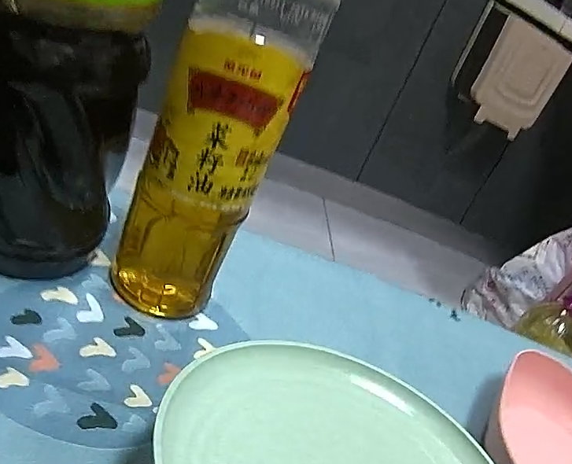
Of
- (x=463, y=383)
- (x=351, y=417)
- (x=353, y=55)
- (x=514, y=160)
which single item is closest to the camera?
(x=351, y=417)

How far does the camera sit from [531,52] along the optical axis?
1.257m

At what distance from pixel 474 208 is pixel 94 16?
5.107 feet

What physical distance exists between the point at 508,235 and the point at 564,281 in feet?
1.504

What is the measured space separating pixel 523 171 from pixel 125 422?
154.4 centimetres

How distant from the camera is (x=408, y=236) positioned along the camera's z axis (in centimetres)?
170.9

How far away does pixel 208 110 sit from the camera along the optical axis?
9.20 inches

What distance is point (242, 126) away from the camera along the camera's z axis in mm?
237

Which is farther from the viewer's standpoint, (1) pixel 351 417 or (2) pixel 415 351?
(2) pixel 415 351

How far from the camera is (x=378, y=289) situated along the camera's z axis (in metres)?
0.396

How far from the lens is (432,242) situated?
5.651 ft

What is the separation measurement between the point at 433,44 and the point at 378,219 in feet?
1.738

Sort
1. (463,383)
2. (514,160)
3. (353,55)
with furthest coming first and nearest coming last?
(514,160) → (353,55) → (463,383)

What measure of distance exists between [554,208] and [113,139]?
1624 mm

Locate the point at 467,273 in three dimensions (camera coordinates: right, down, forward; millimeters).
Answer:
(537, 104, 1686)

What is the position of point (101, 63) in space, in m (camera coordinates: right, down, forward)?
(-0.073, -0.072, 0.230)

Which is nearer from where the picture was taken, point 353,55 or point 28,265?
point 28,265

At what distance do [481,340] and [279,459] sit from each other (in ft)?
0.856

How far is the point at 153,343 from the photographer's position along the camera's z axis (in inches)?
10.82

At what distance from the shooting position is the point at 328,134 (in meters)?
1.527

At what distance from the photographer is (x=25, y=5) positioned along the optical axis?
202 mm

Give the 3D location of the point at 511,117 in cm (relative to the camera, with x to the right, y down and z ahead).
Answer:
(54.7, -29.0, 134.5)

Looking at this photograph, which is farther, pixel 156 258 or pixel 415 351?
pixel 415 351
